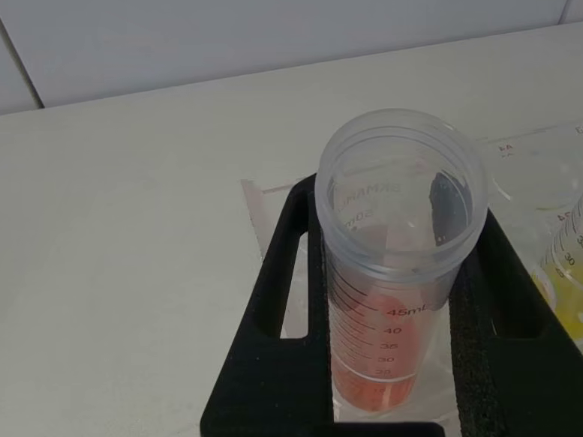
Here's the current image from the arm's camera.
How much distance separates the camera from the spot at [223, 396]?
Looks like 7.2 cm.
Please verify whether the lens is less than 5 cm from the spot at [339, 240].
No
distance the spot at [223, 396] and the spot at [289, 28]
~29.7 cm
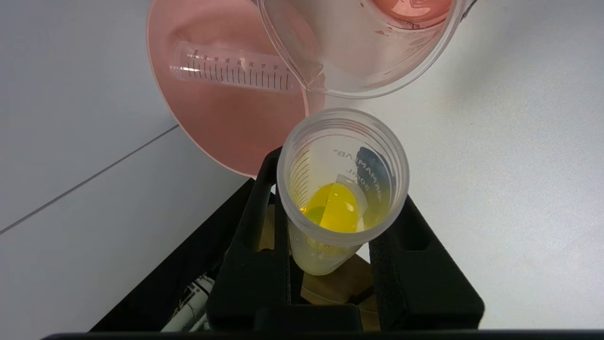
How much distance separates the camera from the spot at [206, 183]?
Looks like 65.1 cm.
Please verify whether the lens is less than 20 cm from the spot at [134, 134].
No
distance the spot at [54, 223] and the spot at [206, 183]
~32.0 cm
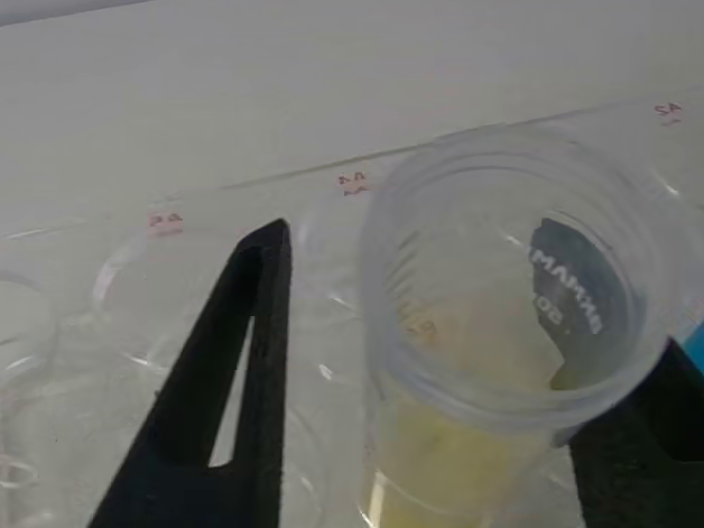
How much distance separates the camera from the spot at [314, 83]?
Looks like 27.5 cm.
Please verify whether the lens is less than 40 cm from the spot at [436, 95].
Yes
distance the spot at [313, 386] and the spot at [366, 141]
~9.9 cm
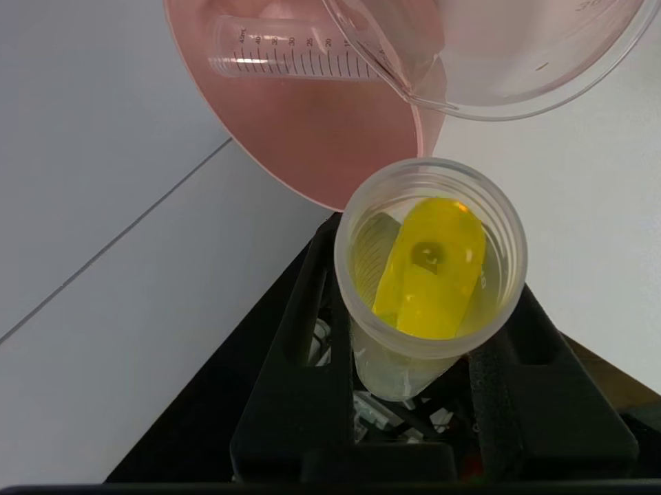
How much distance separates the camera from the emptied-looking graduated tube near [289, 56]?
Looks like 22.3 cm.
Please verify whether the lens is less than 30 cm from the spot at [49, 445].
No
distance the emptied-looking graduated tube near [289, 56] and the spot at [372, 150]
~7.4 cm
